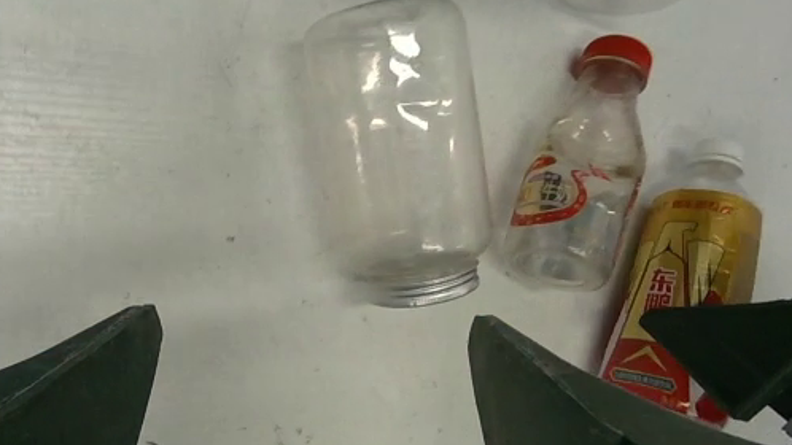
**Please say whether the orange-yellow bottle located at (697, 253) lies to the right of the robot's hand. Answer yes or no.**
yes

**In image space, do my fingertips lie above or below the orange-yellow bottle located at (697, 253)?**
below

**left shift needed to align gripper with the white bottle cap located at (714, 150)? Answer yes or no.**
no

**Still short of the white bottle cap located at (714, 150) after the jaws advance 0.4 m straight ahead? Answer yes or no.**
no

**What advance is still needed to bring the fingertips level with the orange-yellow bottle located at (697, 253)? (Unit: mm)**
156 mm

